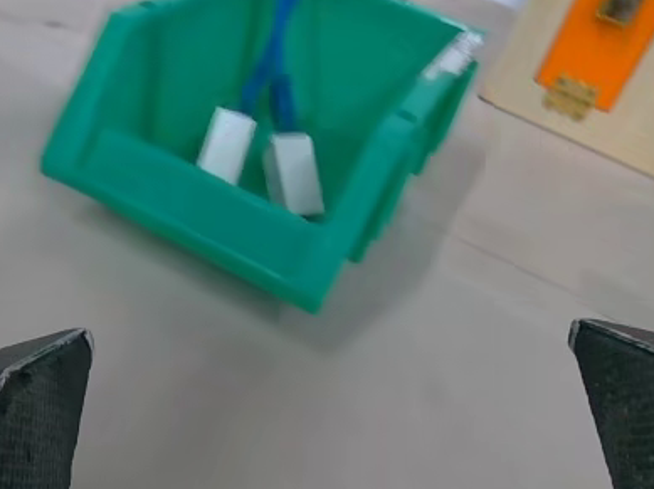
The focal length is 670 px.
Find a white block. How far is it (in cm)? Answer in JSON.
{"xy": [227, 147], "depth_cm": 26.4}
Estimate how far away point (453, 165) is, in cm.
37.2
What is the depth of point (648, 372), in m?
0.081
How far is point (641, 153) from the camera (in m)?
0.408
